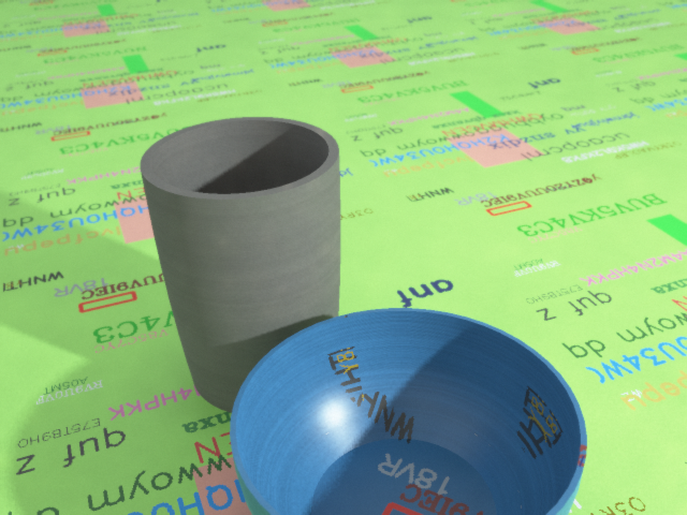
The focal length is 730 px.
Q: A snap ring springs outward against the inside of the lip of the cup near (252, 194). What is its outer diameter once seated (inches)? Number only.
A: 2.2
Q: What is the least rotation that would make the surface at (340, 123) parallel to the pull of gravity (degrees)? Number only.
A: 90
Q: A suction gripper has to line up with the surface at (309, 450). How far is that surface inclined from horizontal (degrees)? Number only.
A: 45
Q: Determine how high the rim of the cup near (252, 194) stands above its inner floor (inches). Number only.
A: 3.1
